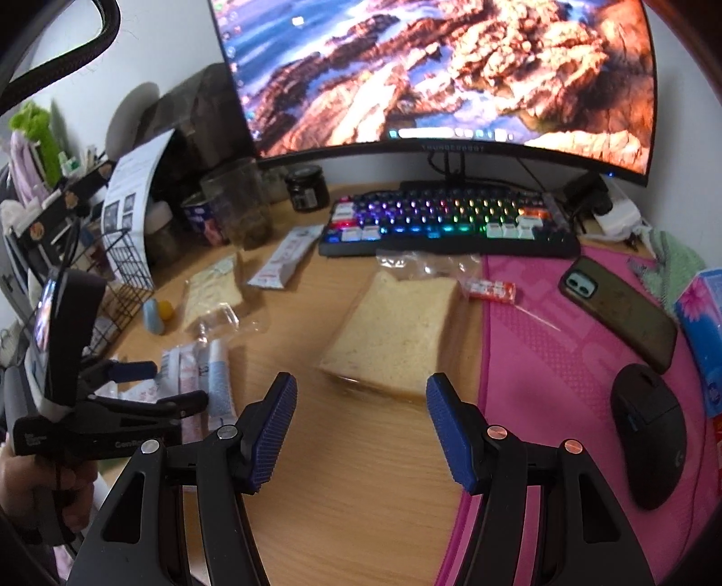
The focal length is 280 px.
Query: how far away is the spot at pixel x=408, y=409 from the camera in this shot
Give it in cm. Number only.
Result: 18.4
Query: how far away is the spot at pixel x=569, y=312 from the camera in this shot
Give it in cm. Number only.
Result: 20.6
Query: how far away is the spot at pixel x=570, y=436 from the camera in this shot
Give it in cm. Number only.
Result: 13.6
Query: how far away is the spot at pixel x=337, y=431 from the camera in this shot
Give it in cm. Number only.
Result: 18.2
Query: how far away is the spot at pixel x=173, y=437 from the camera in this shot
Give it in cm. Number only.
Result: 13.1
